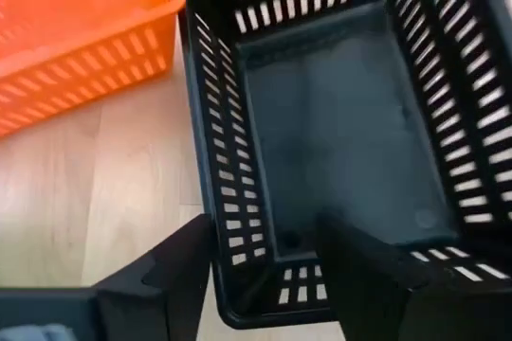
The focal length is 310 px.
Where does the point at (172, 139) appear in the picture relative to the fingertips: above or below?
In the picture, the point at (172, 139) is above the fingertips.
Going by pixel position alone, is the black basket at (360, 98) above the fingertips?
Yes.
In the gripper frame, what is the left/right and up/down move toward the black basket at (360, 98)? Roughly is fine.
To line the gripper up with the black basket at (360, 98) in its own frame, it should move 5 cm to the right and 4 cm up.
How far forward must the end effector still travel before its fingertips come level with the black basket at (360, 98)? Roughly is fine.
That'd be 6 cm.
